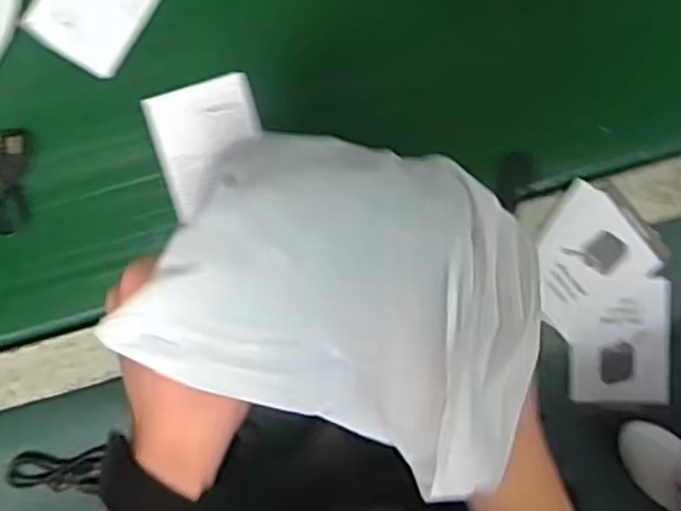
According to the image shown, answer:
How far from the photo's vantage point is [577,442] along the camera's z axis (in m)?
0.543

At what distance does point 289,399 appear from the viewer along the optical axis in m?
0.287

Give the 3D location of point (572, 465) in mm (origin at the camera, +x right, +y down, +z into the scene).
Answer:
(168, 147, 542)

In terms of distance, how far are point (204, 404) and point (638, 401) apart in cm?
35.2

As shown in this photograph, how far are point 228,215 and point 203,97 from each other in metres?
0.271

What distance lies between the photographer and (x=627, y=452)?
0.521 metres

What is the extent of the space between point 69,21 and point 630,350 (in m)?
0.467

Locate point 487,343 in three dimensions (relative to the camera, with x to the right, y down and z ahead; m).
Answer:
(0.051, 0.029, 0.253)

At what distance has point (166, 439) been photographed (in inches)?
12.60

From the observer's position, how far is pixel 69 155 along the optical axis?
51.6 centimetres

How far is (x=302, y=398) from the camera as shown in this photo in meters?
0.287

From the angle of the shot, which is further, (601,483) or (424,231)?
(601,483)

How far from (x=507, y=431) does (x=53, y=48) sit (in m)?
0.411

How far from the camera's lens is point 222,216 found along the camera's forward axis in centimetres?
25.7

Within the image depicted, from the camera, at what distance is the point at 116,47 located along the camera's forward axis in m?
0.502

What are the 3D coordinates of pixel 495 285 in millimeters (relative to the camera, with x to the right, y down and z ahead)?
(56, 9, 261)

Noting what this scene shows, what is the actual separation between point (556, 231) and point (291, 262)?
31.3 centimetres

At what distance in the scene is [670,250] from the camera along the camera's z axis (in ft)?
1.718

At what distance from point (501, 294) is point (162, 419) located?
156mm

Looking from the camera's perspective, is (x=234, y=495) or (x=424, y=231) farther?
(x=234, y=495)
